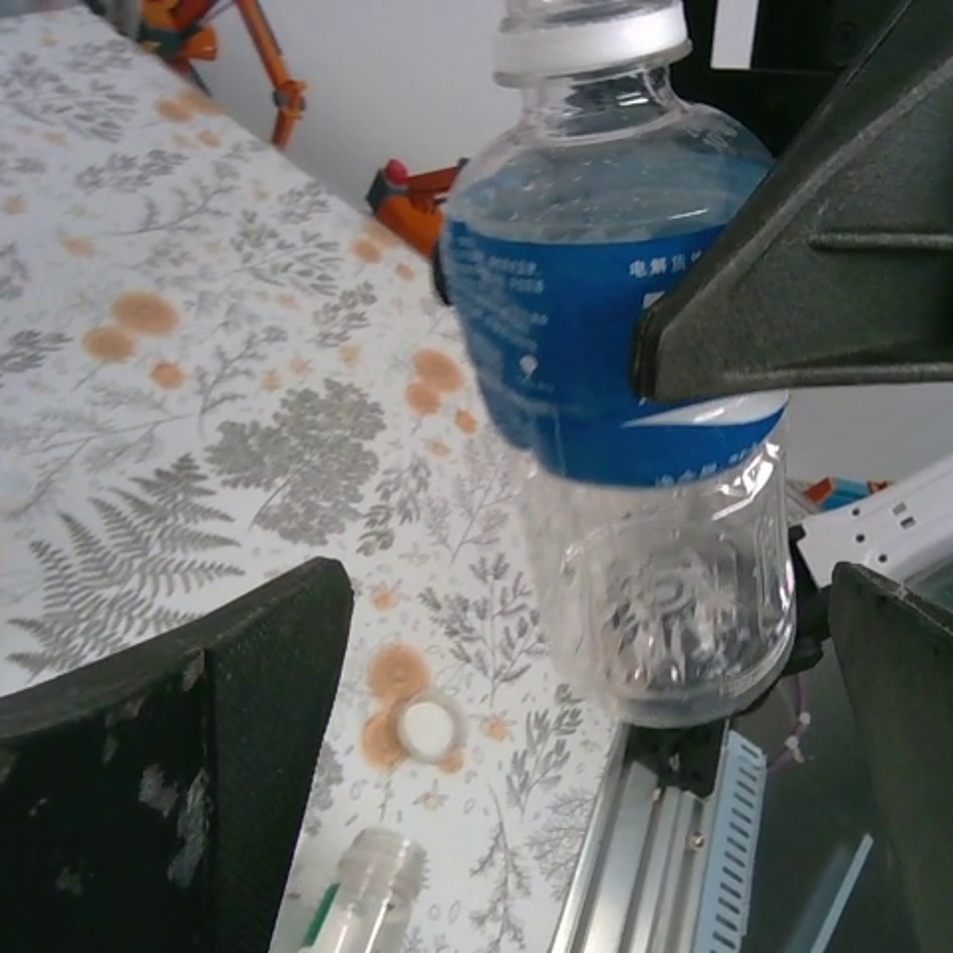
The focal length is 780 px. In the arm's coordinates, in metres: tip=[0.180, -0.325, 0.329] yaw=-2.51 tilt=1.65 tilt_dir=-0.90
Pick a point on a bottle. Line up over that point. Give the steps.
Bottle: pixel (608, 358)
Going straight down, the gripper lands at: (586, 576)
Error right in the picture: about -0.019 m (measured parallel to the ground, though from here the point appears right of the landing spot)
Error up in the picture: about 0.009 m
Picture right, in the arm's axes = (cos(yaw), sin(yaw)) = (cos(-2.51), sin(-2.51)) = (-0.807, -0.590)
Picture up, in the arm's axes = (-sin(yaw), cos(yaw)) = (0.590, -0.807)
Move = error right * picture right + error up * picture up = -0.019 * (-0.807, -0.590) + 0.009 * (0.590, -0.807) = (0.021, 0.004) m
Target = tip + move = (0.180, -0.325) + (0.021, 0.004) = (0.201, -0.321) m
Distance to move = sqrt(0.021^2 + 0.004^2) = 0.021 m
Already lined up (within 0.02 m)? 0.021 >= 0.02, so no
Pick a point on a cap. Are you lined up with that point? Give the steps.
Cap: pixel (425, 729)
Going straight down, the gripper lands at: (586, 576)
Error right in the picture: about 0.070 m (measured parallel to the ground, though from here the point appears left of the landing spot)
Error up in the picture: about 0.127 m (measured parallel to the ground, though from here the point appears below the landing spot)
Picture right, in the arm's axes = (cos(yaw), sin(yaw)) = (cos(-2.51), sin(-2.51)) = (-0.807, -0.590)
Picture up, in the arm's axes = (-sin(yaw), cos(yaw)) = (0.590, -0.807)
Move = error right * picture right + error up * picture up = 0.070 * (-0.807, -0.590) + 0.127 * (0.590, -0.807) = (0.018, -0.144) m
Target = tip + move = (0.180, -0.325) + (0.018, -0.144) = (0.198, -0.469) m
Distance to move = sqrt(0.018^2 + (-0.144)^2) = 0.145 m
Lined up (within 0.02 m)? 0.145 >= 0.02, so no
